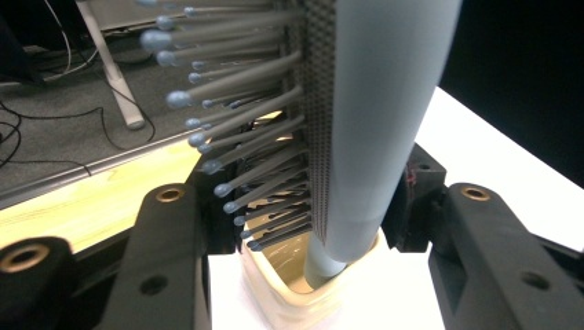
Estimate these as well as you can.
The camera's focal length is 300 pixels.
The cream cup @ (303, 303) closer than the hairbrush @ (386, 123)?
no
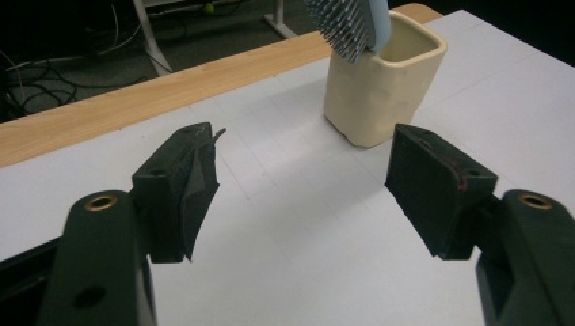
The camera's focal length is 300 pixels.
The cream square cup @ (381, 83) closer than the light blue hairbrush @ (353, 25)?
no
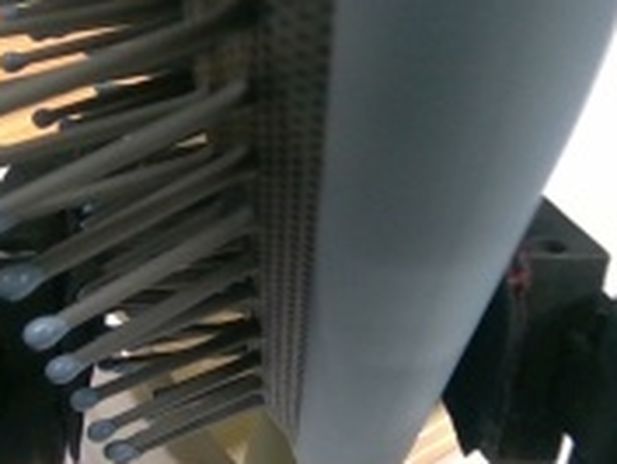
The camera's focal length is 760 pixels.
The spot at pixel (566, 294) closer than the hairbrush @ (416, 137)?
no
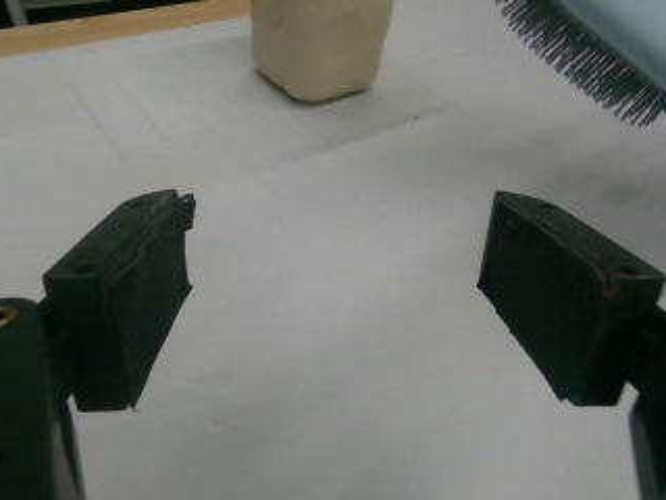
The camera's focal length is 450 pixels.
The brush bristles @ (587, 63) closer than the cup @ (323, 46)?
yes
